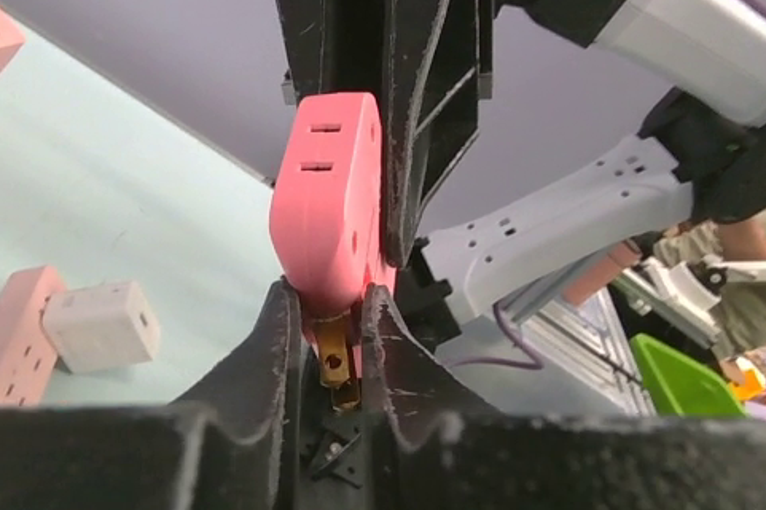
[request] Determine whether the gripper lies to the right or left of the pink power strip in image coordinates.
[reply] Right.
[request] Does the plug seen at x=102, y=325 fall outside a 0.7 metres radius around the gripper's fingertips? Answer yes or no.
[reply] No.
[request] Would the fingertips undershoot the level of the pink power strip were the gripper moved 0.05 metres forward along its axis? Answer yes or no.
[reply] Yes.
